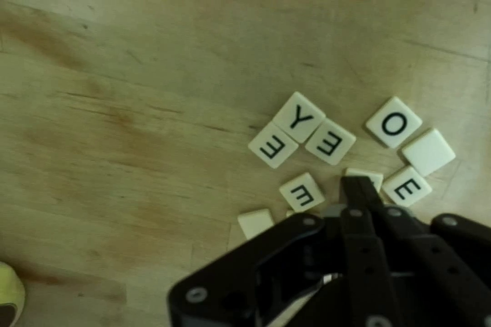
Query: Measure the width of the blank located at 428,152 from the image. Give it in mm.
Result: 19 mm
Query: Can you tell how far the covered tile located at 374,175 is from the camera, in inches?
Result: 6.7 in
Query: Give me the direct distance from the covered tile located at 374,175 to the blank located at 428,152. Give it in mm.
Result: 28 mm
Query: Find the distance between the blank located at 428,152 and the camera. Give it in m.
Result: 0.162 m
